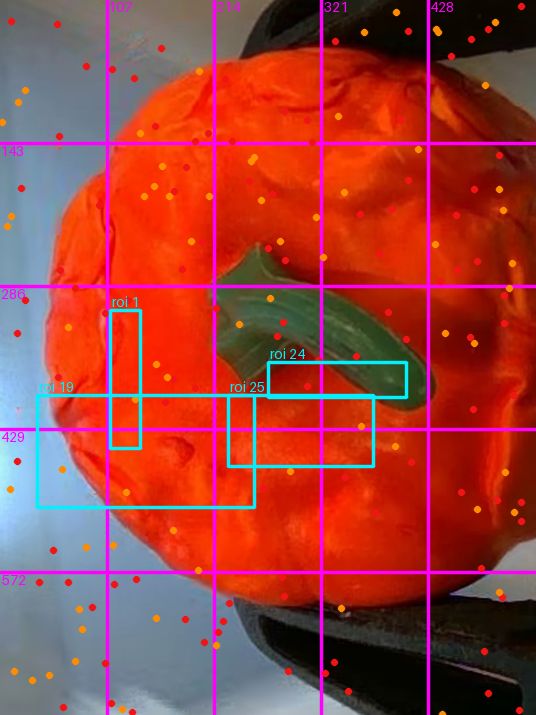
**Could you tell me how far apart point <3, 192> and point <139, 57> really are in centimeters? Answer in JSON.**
{"answer_cm": 22.4}

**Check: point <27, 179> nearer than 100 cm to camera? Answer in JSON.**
{"answer": true}

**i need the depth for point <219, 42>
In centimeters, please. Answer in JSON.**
{"answer_cm": 91.8}

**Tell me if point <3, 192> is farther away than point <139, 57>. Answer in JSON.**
{"answer": false}

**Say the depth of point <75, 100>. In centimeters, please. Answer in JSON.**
{"answer_cm": 73.8}

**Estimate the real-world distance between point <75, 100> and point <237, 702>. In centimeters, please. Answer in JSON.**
{"answer_cm": 57.6}

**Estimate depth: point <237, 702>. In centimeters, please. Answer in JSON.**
{"answer_cm": 83.3}

